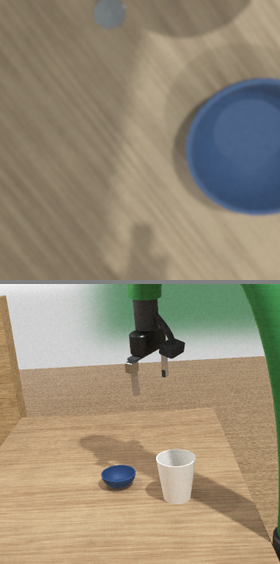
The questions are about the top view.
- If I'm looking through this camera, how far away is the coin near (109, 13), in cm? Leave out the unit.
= 31.9
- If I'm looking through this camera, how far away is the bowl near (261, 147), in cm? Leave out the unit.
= 35.2
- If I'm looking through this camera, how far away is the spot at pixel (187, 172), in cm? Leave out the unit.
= 36.2
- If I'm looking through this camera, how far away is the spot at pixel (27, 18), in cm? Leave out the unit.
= 32.0
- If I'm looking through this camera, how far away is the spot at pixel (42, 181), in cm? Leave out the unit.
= 36.2
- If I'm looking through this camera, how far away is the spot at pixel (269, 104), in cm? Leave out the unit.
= 34.1
